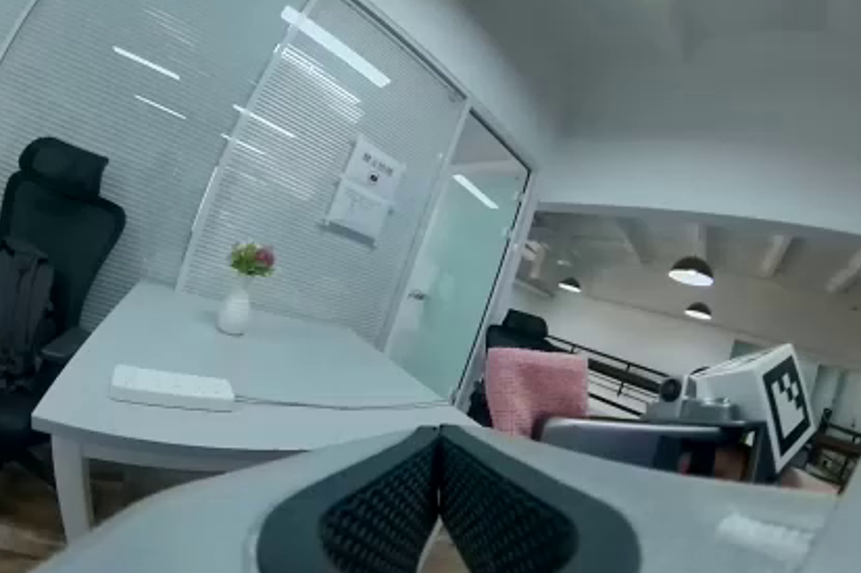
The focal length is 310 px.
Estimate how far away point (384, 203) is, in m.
1.736
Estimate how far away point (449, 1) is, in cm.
181.8
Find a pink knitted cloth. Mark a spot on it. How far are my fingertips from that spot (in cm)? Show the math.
Where the fingertips would meet: at (467, 417), depth ≈ 11.0 cm
Pink knitted cloth: at (528, 386), depth ≈ 16.4 cm
Forward = object depth - fingertip depth = 16.4 - 11.0 = 5.4 cm
Right of the fingertips ≈ 3.7 cm
Down from the fingertips ≈ 0.9 cm
Straight-line distance = √(forward² + right² + down²) = √(5.4² + 3.7² + 0.9²) = 6.6 cm
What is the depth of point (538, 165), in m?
2.750
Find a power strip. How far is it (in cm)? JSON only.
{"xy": [163, 390], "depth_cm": 42.3}
